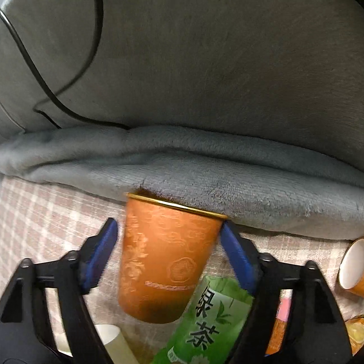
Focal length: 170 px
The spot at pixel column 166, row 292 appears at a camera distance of 8.4 centimetres.
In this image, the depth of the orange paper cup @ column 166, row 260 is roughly 8.4 centimetres.
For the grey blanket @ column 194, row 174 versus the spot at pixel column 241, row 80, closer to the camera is the spot at pixel column 241, row 80.
